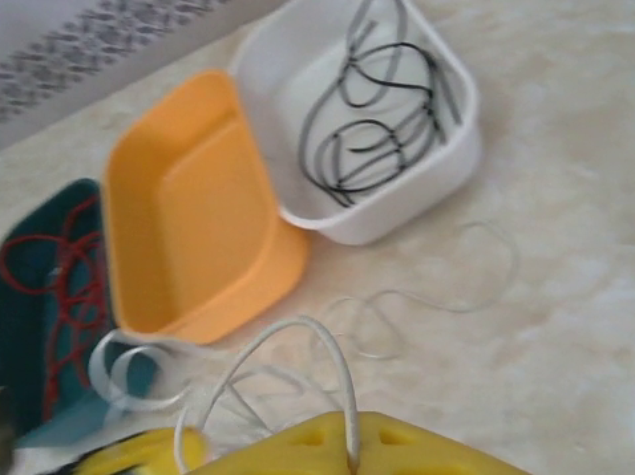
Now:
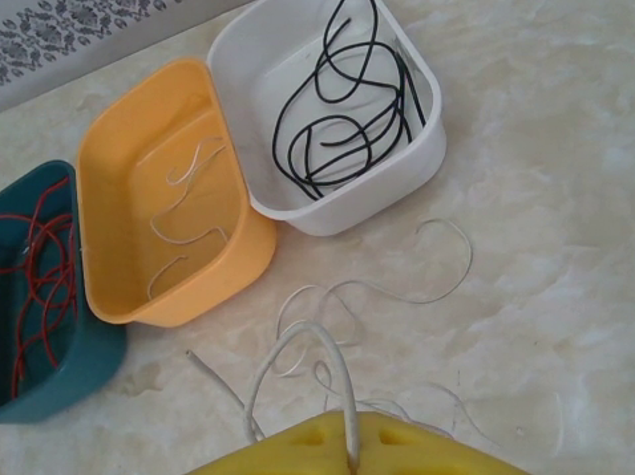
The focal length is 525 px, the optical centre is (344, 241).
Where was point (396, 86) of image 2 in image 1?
[426, 87]
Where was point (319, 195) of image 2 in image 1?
[350, 203]
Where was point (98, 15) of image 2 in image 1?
[122, 33]
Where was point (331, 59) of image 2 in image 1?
[356, 63]
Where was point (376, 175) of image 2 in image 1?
[408, 180]
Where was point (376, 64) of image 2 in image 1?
[403, 65]
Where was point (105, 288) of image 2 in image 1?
[135, 306]
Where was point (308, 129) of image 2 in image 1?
[336, 135]
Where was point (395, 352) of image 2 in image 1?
[437, 364]
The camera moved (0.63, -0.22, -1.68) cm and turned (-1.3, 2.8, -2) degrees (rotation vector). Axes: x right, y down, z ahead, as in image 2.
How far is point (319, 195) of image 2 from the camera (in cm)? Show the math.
In image 1: (350, 203)
Lens distortion: small
With the camera's turn undone = (350, 203) rotated by (1.3, -2.8, 2) degrees = (326, 191)
Parallax in x = 326 − 319 = 7 px, too small to triangulate
Depth ≈ 44.2 cm
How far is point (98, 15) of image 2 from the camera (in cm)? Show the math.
In image 1: (122, 33)
Lens distortion: small
With the camera's turn undone = (122, 33) rotated by (1.3, -2.8, 2) degrees = (97, 6)
Parallax in y = 6 − 15 = -9 px, too small to triangulate
Depth ≈ 61.4 cm
